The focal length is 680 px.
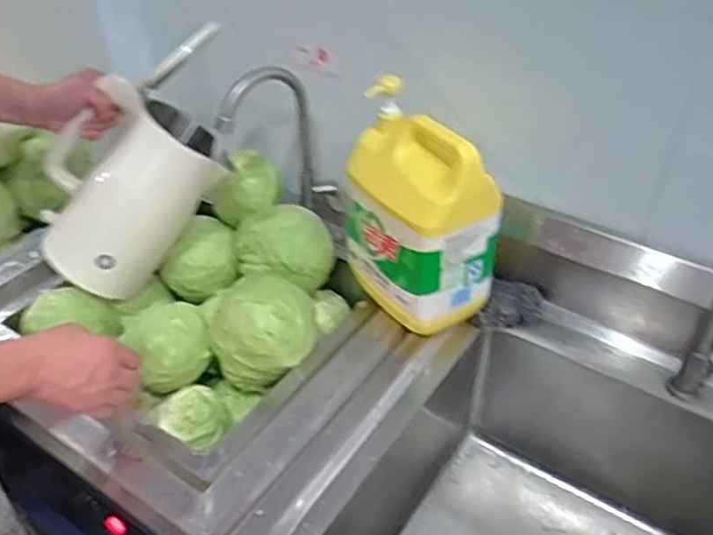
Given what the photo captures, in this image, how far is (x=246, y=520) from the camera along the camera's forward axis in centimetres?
72.1

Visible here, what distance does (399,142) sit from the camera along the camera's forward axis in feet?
2.826

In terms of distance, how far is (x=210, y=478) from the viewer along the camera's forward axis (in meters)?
0.792

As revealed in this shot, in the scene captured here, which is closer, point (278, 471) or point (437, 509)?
point (278, 471)

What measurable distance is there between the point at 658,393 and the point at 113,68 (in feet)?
3.495

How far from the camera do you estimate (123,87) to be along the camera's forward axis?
0.912 meters

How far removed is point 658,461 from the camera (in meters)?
0.952

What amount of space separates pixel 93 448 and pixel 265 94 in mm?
590

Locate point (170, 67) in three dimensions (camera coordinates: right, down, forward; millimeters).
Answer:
(-248, -267, 907)

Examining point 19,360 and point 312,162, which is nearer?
point 19,360

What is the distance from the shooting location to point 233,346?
89.4 cm

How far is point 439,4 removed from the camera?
0.952m

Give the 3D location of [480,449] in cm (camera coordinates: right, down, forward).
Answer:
(19.8, 28.9, 108.5)

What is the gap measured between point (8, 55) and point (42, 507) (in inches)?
37.54

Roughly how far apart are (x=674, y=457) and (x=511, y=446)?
9.33 inches

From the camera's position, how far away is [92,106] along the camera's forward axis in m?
0.924

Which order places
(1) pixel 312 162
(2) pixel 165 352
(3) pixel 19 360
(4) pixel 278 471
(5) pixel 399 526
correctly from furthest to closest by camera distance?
1. (1) pixel 312 162
2. (5) pixel 399 526
3. (2) pixel 165 352
4. (4) pixel 278 471
5. (3) pixel 19 360

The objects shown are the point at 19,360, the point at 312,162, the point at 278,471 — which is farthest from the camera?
the point at 312,162

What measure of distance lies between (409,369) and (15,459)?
620mm

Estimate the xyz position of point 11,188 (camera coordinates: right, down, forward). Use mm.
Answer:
(-586, -134, 1159)

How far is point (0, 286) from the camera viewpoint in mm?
1060

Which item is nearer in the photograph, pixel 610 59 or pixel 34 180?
pixel 610 59

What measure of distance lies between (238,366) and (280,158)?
0.425 metres
